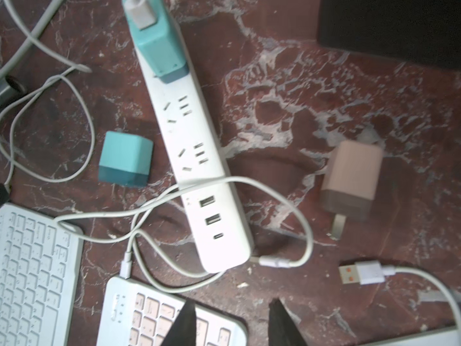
Query: Drawing a vertical line through the teal charger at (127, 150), how many of the white power block at (213, 208) and the teal charger lie strictly to its left in the picture: one or none?
Result: none
Query: If the arm swaps the places of the white power block at (213, 208) and the teal charger, which way does the teal charger travel in the image, left or right?
Result: right
